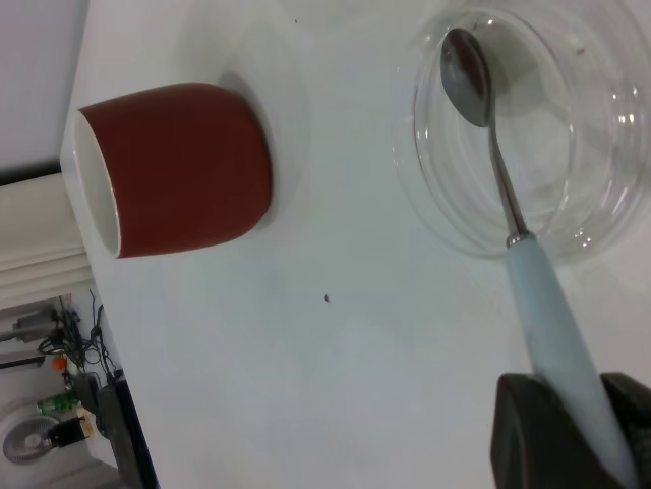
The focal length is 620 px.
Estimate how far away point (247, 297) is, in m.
0.425
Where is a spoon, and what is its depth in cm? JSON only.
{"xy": [559, 354], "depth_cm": 11.6}
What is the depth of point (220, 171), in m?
0.323
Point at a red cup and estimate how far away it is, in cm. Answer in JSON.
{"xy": [173, 158], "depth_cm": 31.1}
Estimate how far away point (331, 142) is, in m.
0.288
